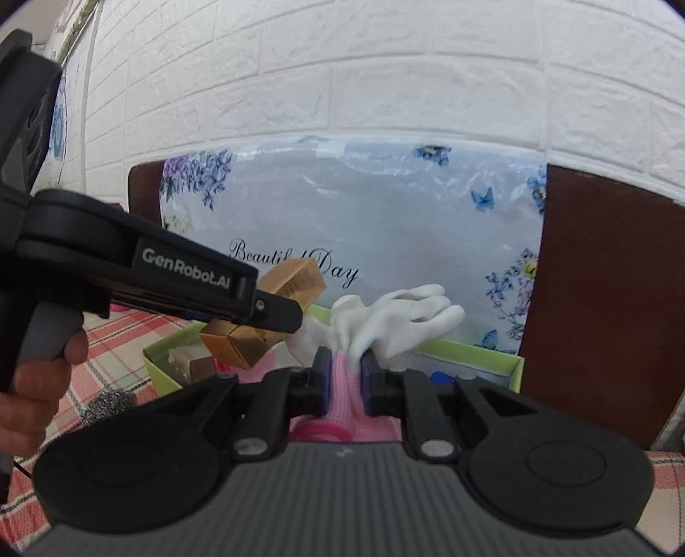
Input: Say which is more distant from the camera: the surface at (571,185) or the surface at (177,33).
Output: the surface at (177,33)
Input: Less than 90 millimeters between the lens and the surface at (491,259)?
Output: no
Input: How far into the scene is the surface at (389,118), counting from the camera, in mm?
Output: ~261 millimeters
